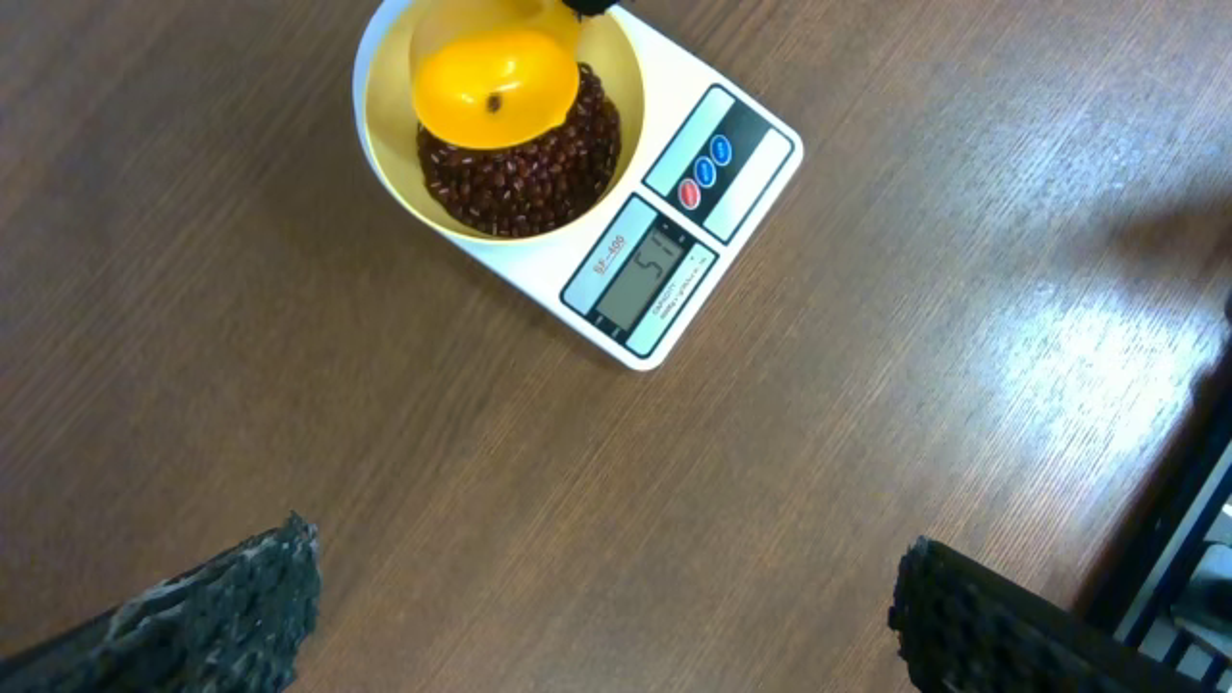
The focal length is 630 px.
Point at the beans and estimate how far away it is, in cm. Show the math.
Position in the image: (536, 174)
Endpoints: (434, 198), (619, 126)
Span in the image = √((619 − 434)² + (198 − 126)²) = 199 px
Real span ≈ 9.5 cm
Depth = focal length × real span / span in the image = 630 × 9.5 / 199 = 30.1 cm
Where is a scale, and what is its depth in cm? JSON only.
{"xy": [672, 220], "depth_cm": 32.1}
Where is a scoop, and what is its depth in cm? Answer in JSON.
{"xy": [497, 85], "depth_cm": 22.6}
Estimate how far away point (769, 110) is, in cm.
34.8
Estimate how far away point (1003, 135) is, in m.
0.349
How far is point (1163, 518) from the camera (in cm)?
31.9
